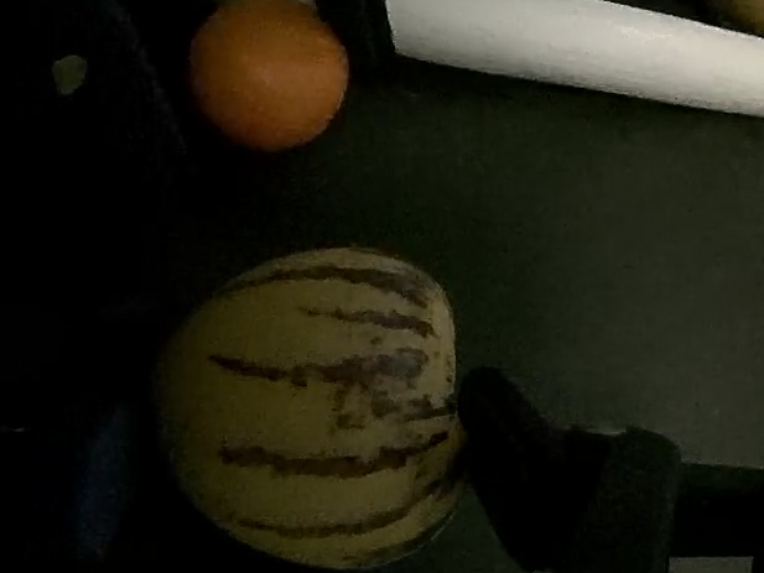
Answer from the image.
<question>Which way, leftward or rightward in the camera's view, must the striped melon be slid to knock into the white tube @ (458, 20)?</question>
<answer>rightward</answer>
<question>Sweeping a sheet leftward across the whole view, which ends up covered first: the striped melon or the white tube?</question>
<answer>the white tube</answer>
